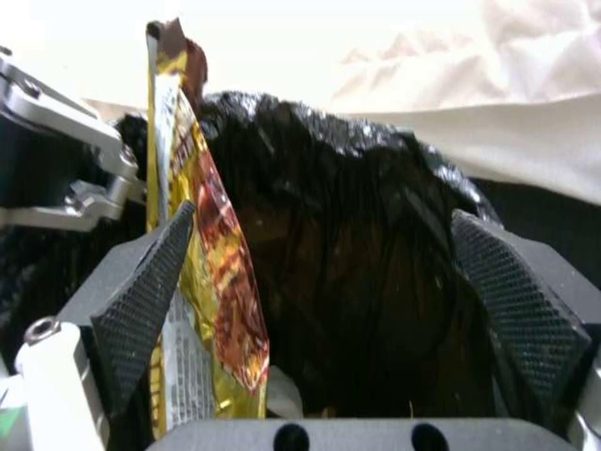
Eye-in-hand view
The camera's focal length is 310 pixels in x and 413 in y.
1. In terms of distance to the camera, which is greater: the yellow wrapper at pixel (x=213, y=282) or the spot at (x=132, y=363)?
The yellow wrapper at pixel (x=213, y=282).
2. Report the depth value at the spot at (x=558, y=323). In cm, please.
7.1 centimeters.
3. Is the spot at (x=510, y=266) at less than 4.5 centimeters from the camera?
No.
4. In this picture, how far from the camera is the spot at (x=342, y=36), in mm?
288 millimeters.
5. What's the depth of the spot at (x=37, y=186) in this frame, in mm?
123 millimeters.
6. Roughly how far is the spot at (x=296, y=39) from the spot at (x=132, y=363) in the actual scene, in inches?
11.7 inches.
